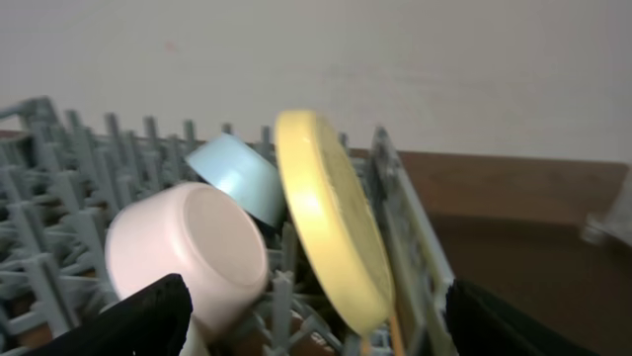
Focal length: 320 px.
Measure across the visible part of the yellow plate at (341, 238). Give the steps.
True span ≈ 15.5 cm
Opposite edges: (293, 111), (374, 328)
Apparent span = √((374 - 293)² + (328 - 111)²) = 232 px
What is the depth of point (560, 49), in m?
0.574
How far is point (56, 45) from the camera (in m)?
0.515
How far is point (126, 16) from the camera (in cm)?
50.2
